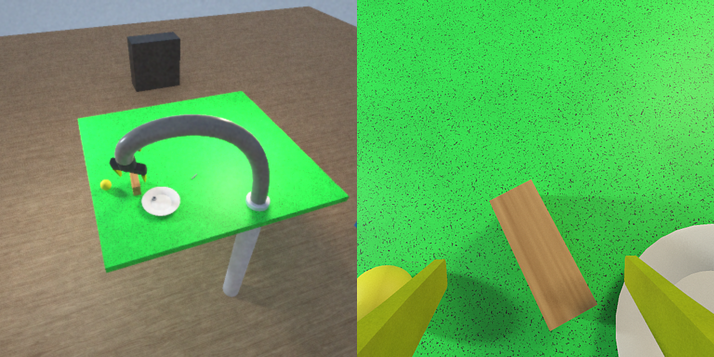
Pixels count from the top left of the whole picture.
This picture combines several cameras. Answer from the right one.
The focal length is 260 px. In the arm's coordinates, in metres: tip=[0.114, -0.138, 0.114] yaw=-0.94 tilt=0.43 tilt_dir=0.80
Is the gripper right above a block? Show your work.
Block: at (542, 255)
Going straight down, the gripper lands at: (538, 268)
Error right in the picture ~ 0.003 m
Error up in the picture ~ 0.007 m
Picture right, in the arm's axes = (cos(yaw), sin(yaw)) = (cos(-0.94), sin(-0.94)) = (0.590, -0.808)
Picture up, in the arm's axes = (-sin(yaw), cos(yaw)) = (0.808, 0.590)
Move = error right * picture right + error up * picture up = 0.003 * (0.590, -0.808) + 0.007 * (0.808, 0.590) = (0.007, 0.002) m
New position = tip + move = (0.114, -0.138) + (0.007, 0.002) = (0.121, -0.136) m
Distance to move = sqrt(0.007**2 + 0.002**2) = 0.007 m
Lined up (within 0.02 m)? 0.007 < 0.02, so yes
